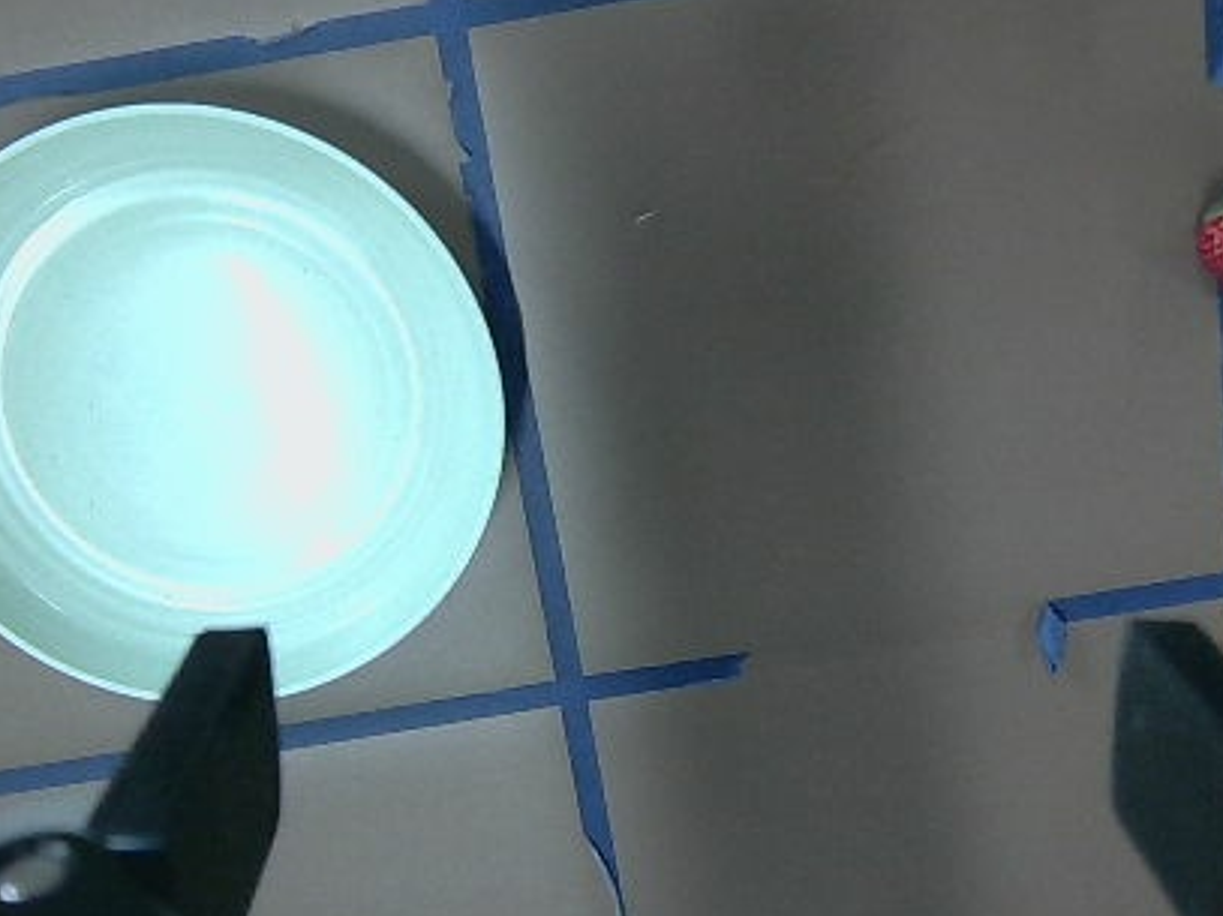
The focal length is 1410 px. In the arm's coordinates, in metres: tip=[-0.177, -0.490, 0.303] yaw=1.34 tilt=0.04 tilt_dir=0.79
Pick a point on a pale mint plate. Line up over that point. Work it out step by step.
Pale mint plate: pixel (190, 385)
Spot straight below the gripper: (619, 231)
Error right in the image: about -0.141 m
Error up in the image: about -0.047 m
Image right, in the arm's axes = (cos(yaw), sin(yaw)) = (cos(1.34), sin(1.34)) = (0.229, 0.973)
Image up, in the arm's axes = (-sin(yaw), cos(yaw)) = (-0.973, 0.229)
Move = error right * image right + error up * image up = -0.141 * (0.229, 0.973) + (-0.047) * (-0.973, 0.229) = (0.013, -0.148) m
Goal = tip + move = (-0.177, -0.490) + (0.013, -0.148) = (-0.164, -0.638) m
Distance to move = sqrt(0.013^2 + (-0.148)^2) = 0.149 m
Lined up before moving (within 0.02 m)? 0.149 >= 0.02, so no
